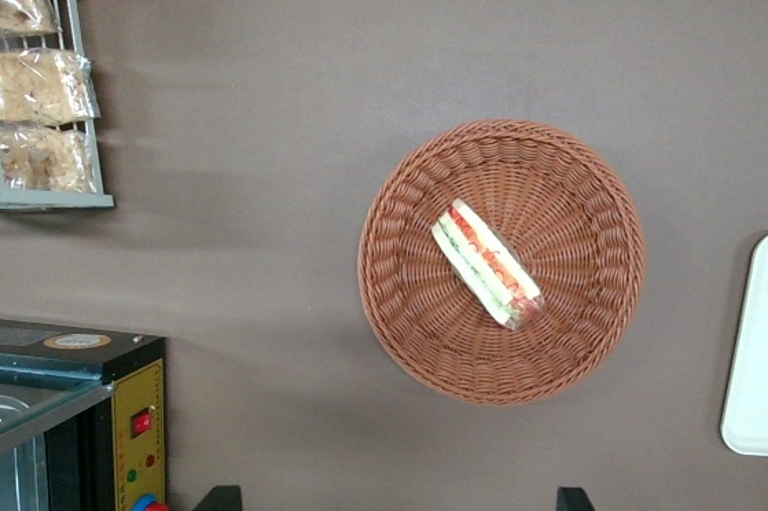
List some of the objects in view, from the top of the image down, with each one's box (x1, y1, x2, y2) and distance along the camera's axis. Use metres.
packaged bread: [0, 48, 99, 126], 0.545 m
brown wicker basket: [359, 120, 644, 405], 0.578 m
packaged bread: [0, 126, 96, 192], 0.551 m
packaged bread: [431, 198, 544, 330], 0.515 m

